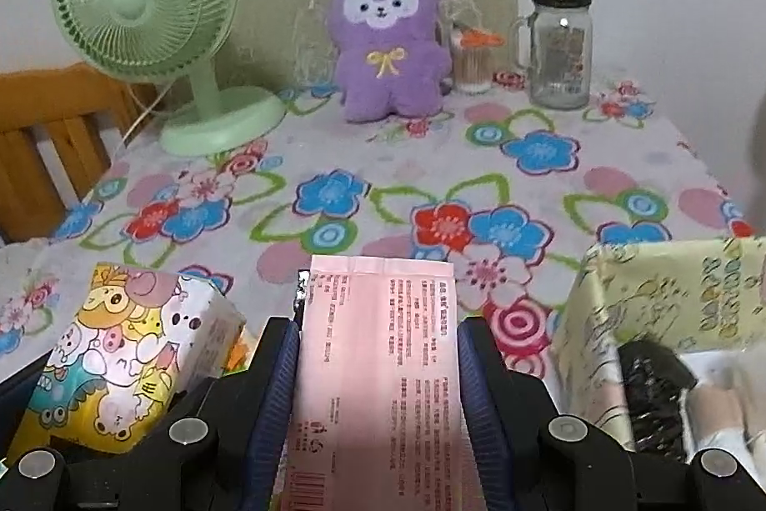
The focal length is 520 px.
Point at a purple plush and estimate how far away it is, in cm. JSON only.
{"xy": [384, 47], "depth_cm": 59.0}
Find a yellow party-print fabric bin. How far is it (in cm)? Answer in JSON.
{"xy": [756, 290], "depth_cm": 24.1}
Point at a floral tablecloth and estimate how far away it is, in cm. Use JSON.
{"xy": [380, 197], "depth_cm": 49.0}
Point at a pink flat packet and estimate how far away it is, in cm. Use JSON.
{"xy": [375, 416], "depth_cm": 10.9}
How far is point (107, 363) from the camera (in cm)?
12.2
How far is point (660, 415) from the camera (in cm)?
22.2
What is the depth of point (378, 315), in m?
0.127
